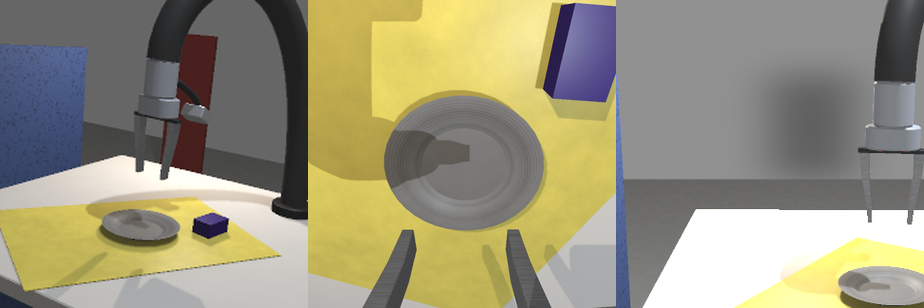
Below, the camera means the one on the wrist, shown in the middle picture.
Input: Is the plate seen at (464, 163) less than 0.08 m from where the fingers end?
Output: No.
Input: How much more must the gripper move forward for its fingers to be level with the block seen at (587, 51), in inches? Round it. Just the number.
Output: 3
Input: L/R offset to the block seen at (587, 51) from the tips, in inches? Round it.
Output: 3 to the right
